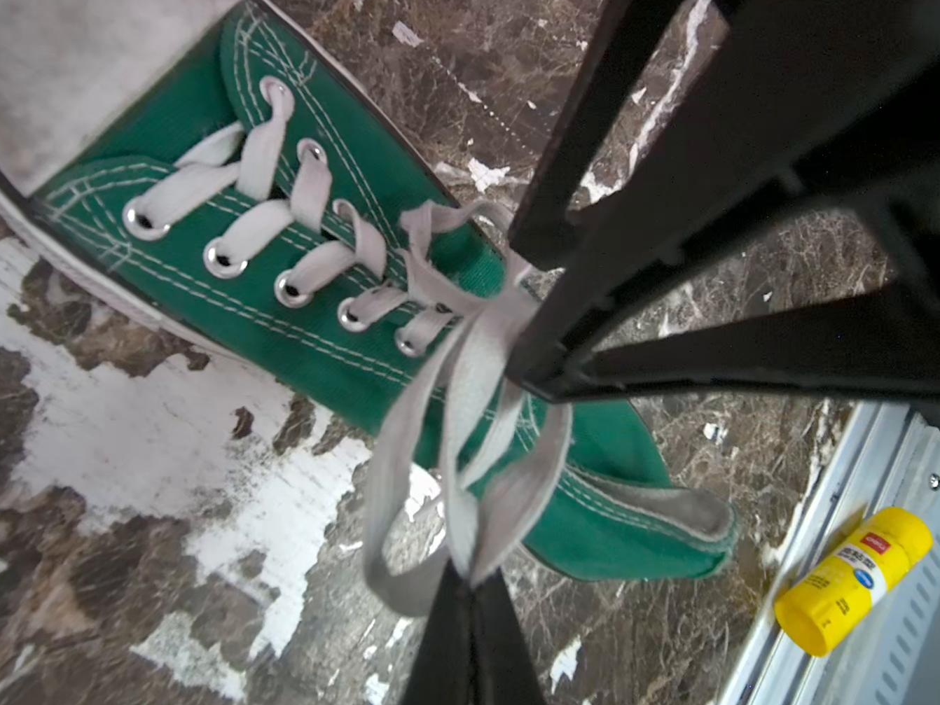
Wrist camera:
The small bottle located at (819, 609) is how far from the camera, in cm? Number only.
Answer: 22.6
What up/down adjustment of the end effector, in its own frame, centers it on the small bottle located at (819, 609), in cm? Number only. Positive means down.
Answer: 13.3
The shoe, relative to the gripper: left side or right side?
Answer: left
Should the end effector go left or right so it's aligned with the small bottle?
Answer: right
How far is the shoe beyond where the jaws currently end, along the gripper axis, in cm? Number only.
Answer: 6.0
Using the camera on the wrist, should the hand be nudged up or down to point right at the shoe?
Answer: up
